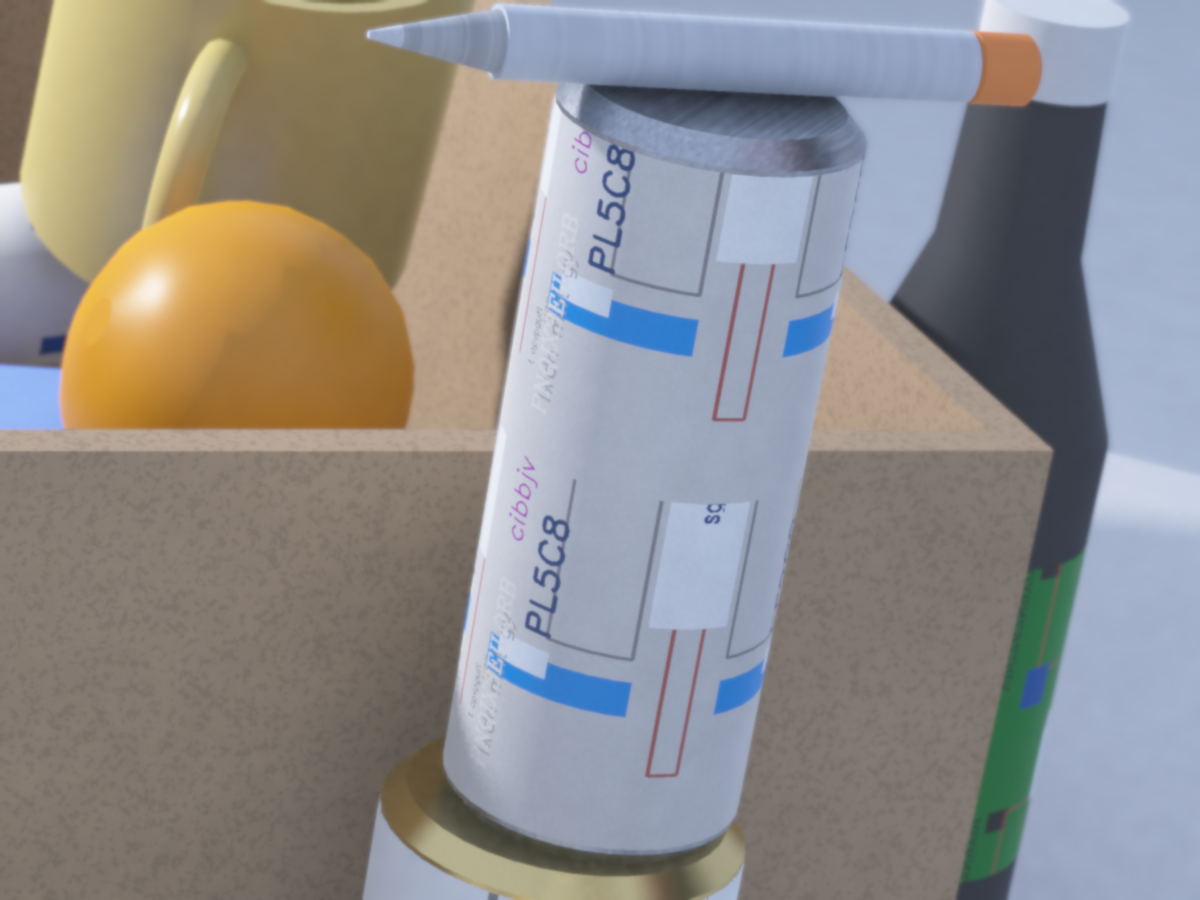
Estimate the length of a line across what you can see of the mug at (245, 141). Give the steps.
Real span ≈ 9.3 cm
Opposite edges: (28, 137), (437, 145)
Apparent span = √((437 - 28)² + (145 - 137)²) = 409 px
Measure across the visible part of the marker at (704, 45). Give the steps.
Real span ≈ 1.2 cm
Opposite edges: (702, 89), (706, 15)
Apparent span = √((706 - 702)² + (89 - 15)²) = 74 px
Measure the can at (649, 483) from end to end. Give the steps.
Real span ≈ 13.5 cm
Opposite edges: (586, 860), (716, 91)
Apparent span = √((716 - 586)² + (860 - 91)²) = 780 px
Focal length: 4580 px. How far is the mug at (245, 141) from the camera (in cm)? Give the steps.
Distance = focal length · real span / apparent span = 4580 · 9.3 / 409 = 104.1 cm
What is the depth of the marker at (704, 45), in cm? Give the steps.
Distance = focal length · real span / apparent span = 4580 · 1.2 / 74 = 74.3 cm
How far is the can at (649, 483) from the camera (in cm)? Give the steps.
Distance = focal length · real span / apparent span = 4580 · 13.5 / 780 = 79.3 cm
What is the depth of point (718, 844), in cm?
80.9
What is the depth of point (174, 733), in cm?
83.2
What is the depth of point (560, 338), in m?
0.763
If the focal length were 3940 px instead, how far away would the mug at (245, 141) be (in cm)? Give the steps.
Distance = focal length · real span / apparent span = 3940 · 9.3 / 409 = 89.6 cm
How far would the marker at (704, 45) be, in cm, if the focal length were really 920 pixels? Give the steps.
Distance = focal length · real span / apparent span = 920 · 1.2 / 74 = 14.9 cm
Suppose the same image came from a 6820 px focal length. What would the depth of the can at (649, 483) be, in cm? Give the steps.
Distance = focal length · real span / apparent span = 6820 · 13.5 / 780 = 118.0 cm
